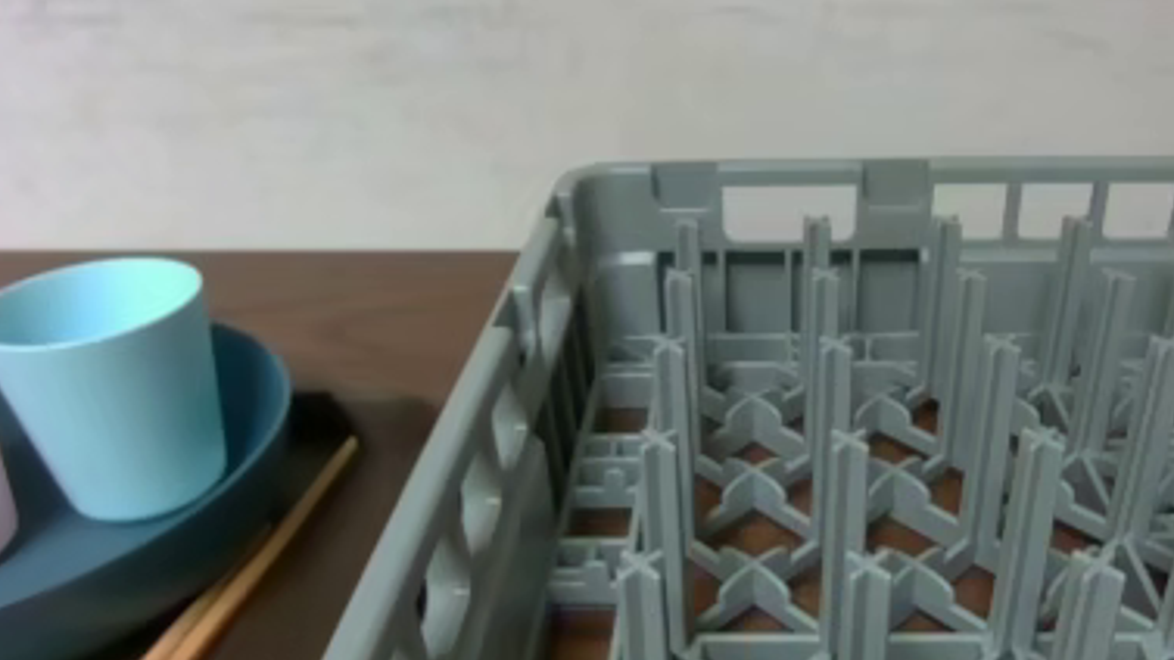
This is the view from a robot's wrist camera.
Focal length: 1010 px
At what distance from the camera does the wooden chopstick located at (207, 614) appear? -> The depth is 13.2 in.
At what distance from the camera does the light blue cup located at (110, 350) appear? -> The depth is 13.2 in.
